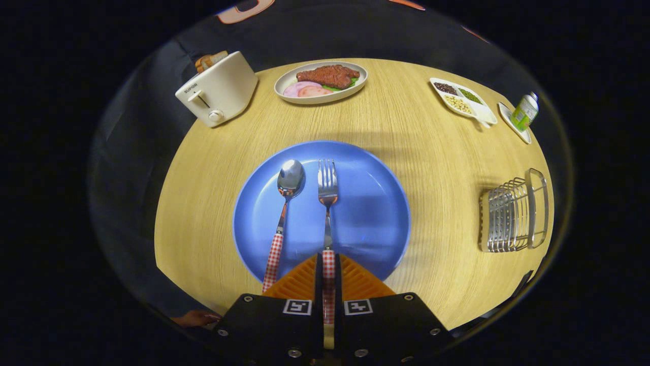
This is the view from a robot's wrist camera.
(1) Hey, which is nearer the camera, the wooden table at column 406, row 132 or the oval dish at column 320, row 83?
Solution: the wooden table
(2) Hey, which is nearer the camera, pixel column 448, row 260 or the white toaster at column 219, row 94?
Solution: pixel column 448, row 260
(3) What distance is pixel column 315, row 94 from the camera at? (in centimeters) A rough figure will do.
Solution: 27 centimeters
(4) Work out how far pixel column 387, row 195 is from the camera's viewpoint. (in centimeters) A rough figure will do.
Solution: 19 centimeters
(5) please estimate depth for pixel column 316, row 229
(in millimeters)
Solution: 196 millimeters
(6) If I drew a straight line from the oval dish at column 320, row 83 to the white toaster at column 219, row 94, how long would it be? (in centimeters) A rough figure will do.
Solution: 21 centimeters
